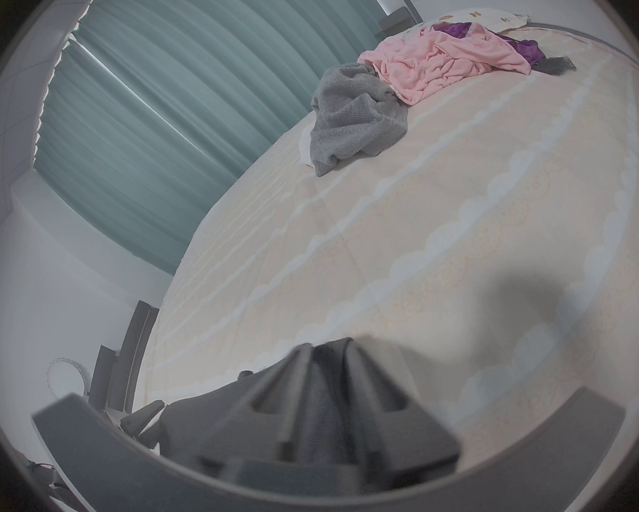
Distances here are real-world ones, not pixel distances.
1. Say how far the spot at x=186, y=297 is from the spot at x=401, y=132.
Around 55.0 cm, point to point.
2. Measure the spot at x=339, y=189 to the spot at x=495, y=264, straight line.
Around 16.6 cm, point to point.
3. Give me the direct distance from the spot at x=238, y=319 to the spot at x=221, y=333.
It's about 3.9 cm.
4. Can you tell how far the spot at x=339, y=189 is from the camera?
The camera is 20.1 cm from the spot at x=339, y=189.
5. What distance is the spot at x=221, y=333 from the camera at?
Roughly 20.9 cm from the viewpoint.
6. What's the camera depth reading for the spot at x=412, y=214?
It's roughly 12.2 cm from the lens.
